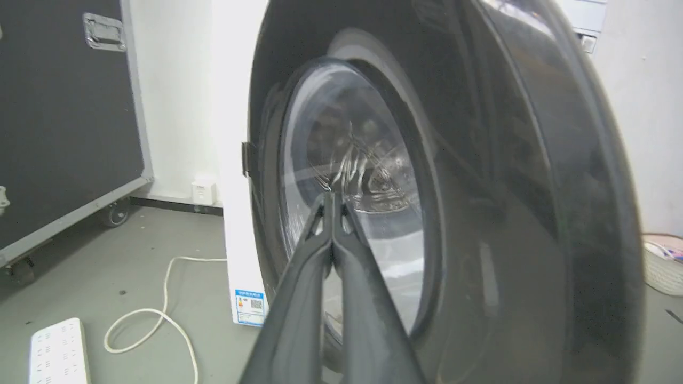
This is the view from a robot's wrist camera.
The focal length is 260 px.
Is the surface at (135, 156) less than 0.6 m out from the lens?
nope
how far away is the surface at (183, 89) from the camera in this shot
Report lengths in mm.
992
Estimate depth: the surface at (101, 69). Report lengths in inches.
32.4
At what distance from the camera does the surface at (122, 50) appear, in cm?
88.8
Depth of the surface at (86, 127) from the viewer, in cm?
81.3
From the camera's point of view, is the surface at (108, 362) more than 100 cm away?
nope
